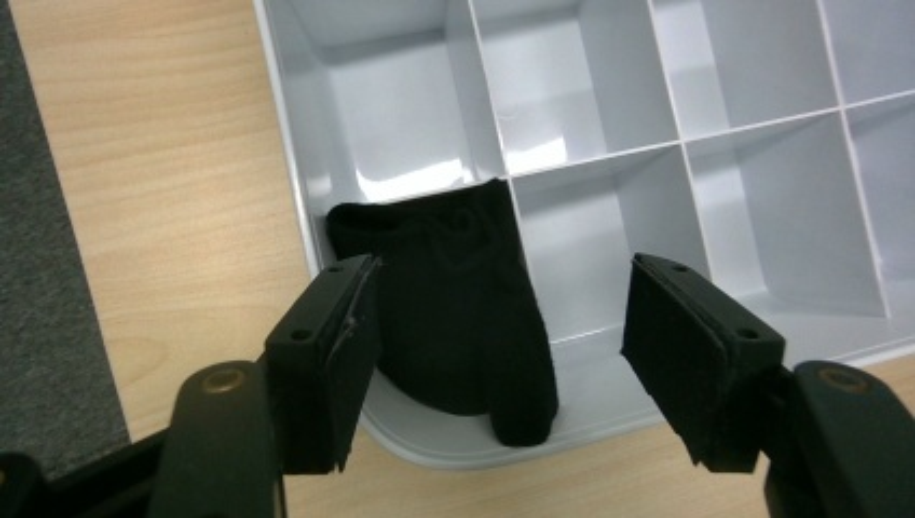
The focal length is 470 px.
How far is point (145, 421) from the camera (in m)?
0.187
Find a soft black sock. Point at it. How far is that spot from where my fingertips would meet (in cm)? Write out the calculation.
Where the fingertips would meet: at (498, 289), depth ≈ 11.4 cm
Soft black sock: at (460, 309), depth ≈ 14.6 cm
Ahead = object depth - fingertip depth = 14.6 - 11.4 = 3.2 cm
Right of the fingertips ≈ -0.9 cm
Down from the fingertips ≈ 0.8 cm
Straight-line distance = √(ahead² + right² + down²) = √(3.2² + (-0.9)² + 0.8²) = 3.4 cm
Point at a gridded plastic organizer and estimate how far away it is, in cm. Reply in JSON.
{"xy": [562, 141], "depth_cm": 20.8}
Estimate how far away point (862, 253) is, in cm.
16.5
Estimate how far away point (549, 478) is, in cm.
21.0
